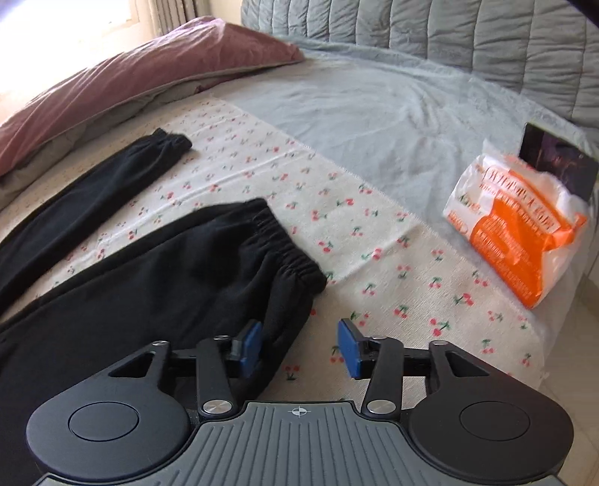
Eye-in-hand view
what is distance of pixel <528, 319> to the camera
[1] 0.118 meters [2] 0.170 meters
2

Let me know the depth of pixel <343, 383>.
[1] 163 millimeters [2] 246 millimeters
1

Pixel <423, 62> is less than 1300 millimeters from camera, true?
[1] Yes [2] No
1

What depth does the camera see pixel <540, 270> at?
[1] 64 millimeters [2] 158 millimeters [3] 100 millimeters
2

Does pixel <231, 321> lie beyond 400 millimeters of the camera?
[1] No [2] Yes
1

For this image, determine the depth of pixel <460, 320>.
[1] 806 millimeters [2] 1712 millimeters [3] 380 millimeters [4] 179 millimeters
4

